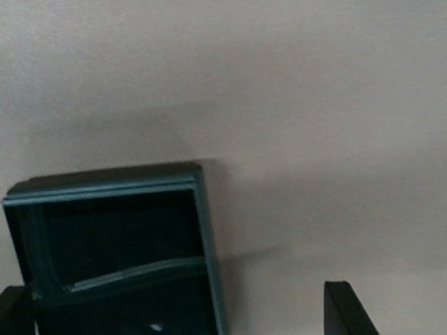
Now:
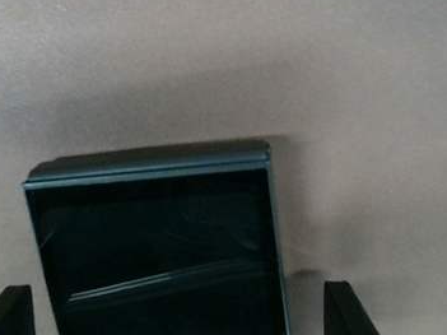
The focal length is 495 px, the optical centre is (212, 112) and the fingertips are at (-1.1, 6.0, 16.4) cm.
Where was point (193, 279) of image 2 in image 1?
[142, 279]
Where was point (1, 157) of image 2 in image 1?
out of view
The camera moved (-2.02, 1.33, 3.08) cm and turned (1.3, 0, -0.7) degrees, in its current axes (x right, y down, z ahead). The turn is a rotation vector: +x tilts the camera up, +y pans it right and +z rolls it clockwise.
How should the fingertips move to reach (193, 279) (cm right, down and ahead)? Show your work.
Match in image 1: (142, 279)
Lens distortion: small
Without the rotation = (142, 279) rotated by (-1.3, 0, 0.7) degrees = (139, 291)
Disparity in x = 139 - 193 = -54 px
Pixels from centre = 139 - 212 = -73 px
Depth = (focal length × move right - pixels from centre × move ahead) / disparity = (495 × (-2.02) - (-73) × 3.08) / (-54) = (-999.9 - (-224.84)) / (-54) = -775.06 / (-54) = 14.4 cm
Right of the camera = (x - centre x) × depth / focal length = (193 - 212) × 14.4 / 495 = -0.6 cm
Down from the camera = (y - centre y) × depth / focal length = (279 - 112) × 14.4 / 495 = 4.9 cm
From the fingertips = (right, down, depth) - fingertips = (-0.6, 4.9, 14.4) - (-1.1, 6.0, 16.4) = (0.5, -1.1, -2.0) cm
Between the fingers? maybe
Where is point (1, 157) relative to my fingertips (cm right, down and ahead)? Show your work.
Match in image 1: out of view, so can't triangulate
Estimated depth ≈ 15.6 cm
Right of the camera = (x - centre x) × depth / focal length = (1 - 212) × 15.6 / 495 = -6.6 cm
Down from the camera = (y - centre y) × depth / focal length = (157 - 112) × 15.6 / 495 = 1.4 cm
From the fingertips = (right, down, depth) - fingertips = (-6.6, 1.4, 15.6) - (-1.1, 6.0, 16.4) = (-5.5, -4.6, -0.8) cm
Between the fingers? no
